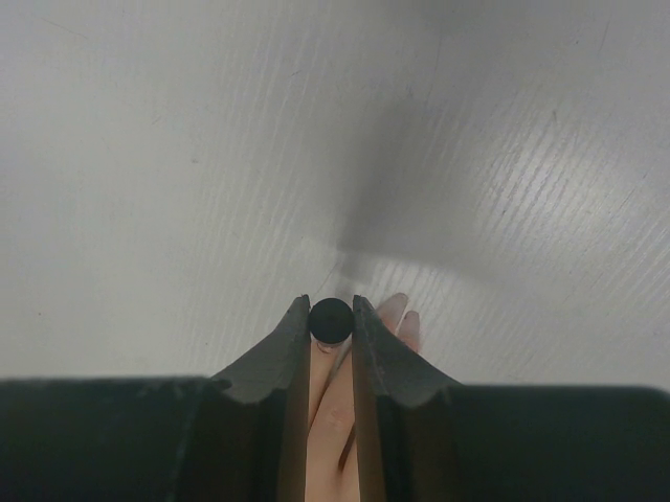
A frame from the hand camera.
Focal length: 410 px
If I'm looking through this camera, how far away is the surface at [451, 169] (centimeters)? 15.0 cm
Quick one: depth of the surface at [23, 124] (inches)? 7.5 in
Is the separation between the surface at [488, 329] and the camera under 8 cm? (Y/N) N
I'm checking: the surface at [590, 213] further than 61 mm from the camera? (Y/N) Y
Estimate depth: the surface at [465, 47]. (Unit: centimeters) 13.4 cm
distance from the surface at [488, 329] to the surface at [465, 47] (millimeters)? 109 mm
